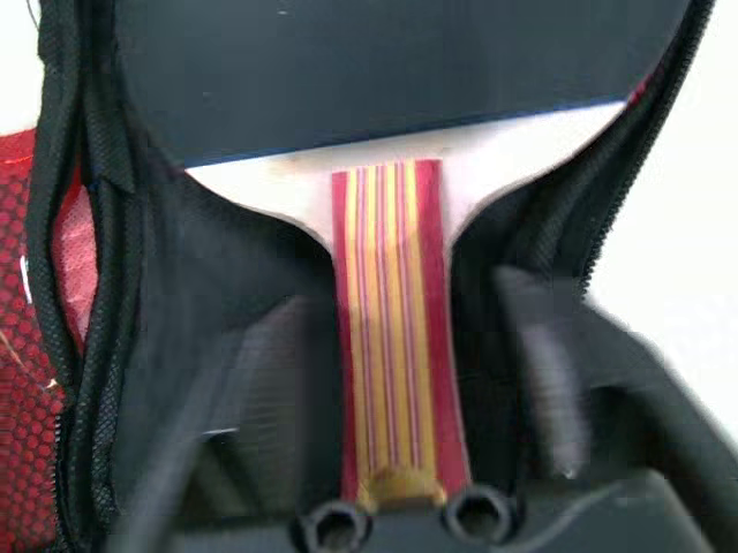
What's the straight distance from the spot at (607, 150) over to the spot at (513, 69), in mm? No need to be exact. Return JSON.

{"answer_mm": 32}

Depth to the spot at (68, 471), please. In mm, please. No need to be exact. Return JSON.

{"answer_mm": 123}

What's the distance between the spot at (99, 436) and the spot at (676, 305), in mm? No need to be exact. Return JSON.

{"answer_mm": 162}

